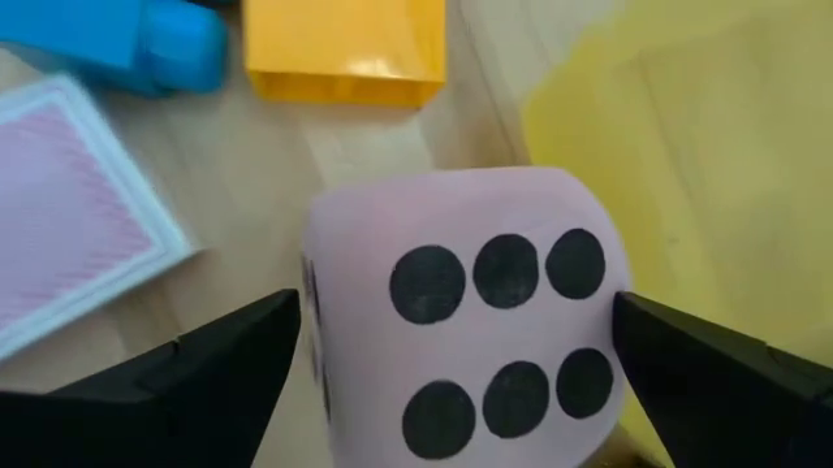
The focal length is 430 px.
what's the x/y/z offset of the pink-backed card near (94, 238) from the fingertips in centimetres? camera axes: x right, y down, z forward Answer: (-10.9, -1.8, 1.9)
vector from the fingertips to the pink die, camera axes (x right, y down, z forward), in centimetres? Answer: (0.1, -1.3, -1.3)
